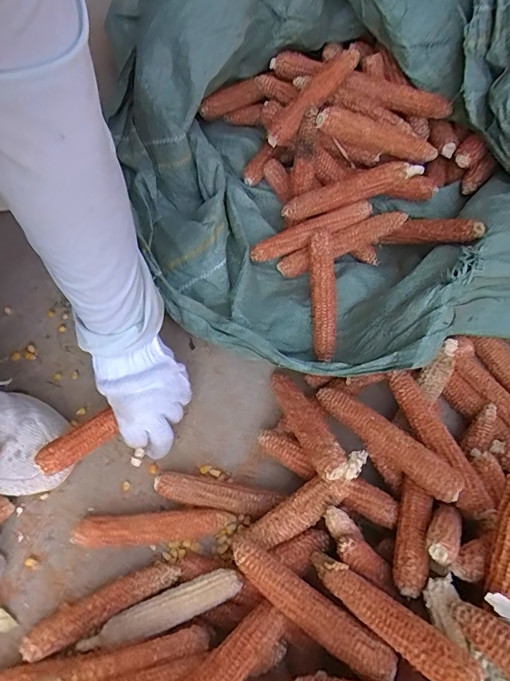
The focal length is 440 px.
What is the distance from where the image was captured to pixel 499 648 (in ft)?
1.068

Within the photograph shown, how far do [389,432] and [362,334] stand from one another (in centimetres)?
12.8

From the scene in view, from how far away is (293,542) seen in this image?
0.432 metres

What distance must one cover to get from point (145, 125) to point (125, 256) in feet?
0.972

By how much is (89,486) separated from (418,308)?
41.5 centimetres

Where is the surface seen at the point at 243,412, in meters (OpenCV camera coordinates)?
(-0.014, 0.087, 0.540)

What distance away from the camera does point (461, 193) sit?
23.64 inches

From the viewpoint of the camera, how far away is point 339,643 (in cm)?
36.2

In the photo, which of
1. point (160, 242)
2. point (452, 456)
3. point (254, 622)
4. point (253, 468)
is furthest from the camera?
point (160, 242)

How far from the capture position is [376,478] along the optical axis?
493 mm

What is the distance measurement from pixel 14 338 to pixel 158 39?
0.406 metres

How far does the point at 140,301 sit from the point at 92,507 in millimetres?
249

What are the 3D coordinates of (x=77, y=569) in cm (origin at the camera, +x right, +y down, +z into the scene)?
(-18.9, 24.3, 47.2)

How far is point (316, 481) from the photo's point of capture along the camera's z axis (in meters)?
0.440

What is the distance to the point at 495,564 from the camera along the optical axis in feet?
1.176

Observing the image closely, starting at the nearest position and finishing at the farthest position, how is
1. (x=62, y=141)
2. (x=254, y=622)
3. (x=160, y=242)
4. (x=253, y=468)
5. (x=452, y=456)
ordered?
(x=62, y=141), (x=254, y=622), (x=452, y=456), (x=253, y=468), (x=160, y=242)

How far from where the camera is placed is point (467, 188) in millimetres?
595

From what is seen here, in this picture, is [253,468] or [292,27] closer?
[253,468]

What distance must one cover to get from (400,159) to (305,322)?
0.817ft

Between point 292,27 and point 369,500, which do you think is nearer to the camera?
point 369,500

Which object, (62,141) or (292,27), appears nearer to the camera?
(62,141)

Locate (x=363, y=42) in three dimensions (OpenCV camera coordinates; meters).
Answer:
(0.166, -0.458, 0.683)

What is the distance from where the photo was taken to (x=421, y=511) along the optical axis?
0.424 m
